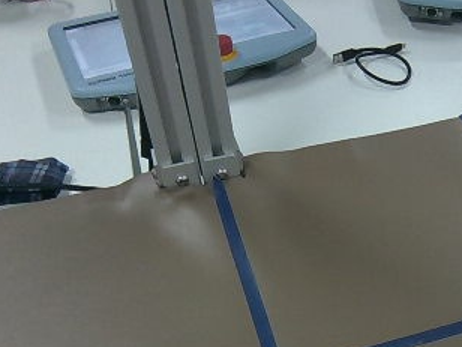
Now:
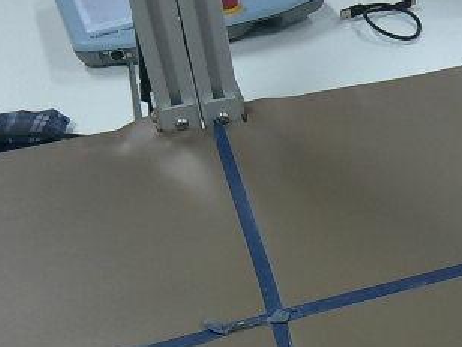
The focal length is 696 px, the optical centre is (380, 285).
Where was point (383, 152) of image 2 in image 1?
[377, 208]
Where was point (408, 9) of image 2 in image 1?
[399, 54]
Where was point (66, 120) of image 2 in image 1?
[65, 169]
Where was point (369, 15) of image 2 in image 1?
[361, 60]
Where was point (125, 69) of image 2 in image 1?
[122, 115]
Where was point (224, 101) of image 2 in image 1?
[223, 158]
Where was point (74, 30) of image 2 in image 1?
[71, 76]
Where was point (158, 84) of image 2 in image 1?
[158, 141]
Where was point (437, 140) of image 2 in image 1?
[429, 195]
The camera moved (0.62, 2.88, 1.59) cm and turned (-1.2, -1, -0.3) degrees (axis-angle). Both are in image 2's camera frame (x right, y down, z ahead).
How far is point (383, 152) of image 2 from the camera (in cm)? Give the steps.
In image 1: (377, 208)
Lens distortion: small
Corrected for the turn = (377, 208) rotated by (1.2, 1, 0.3) degrees = (390, 193)
Shift in y = 193 - 152 = 41 px
Pixels from centre = 193 - 285 = -92 px
Depth = (focal length * move down - pixels from centre * move ahead) / shift = (696 * 2.88 - (-92) * 1.59) / 41 = (2004.48 - (-146.28)) / 41 = 2150.76 / 41 = 52.5 cm
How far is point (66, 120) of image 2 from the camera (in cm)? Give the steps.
In image 1: (65, 169)
Lens distortion: small
Corrected for the turn = (65, 169) rotated by (1.2, 1, 0.3) degrees = (79, 153)
Shift in y = 153 - 120 = 33 px
Pixels from centre = 153 - 285 = -132 px
Depth = (focal length * move down - pixels from centre * move ahead) / shift = (696 * 2.88 - (-132) * 1.59) / 33 = (2004.48 - (-209.88)) / 33 = 2214.36 / 33 = 67.1 cm
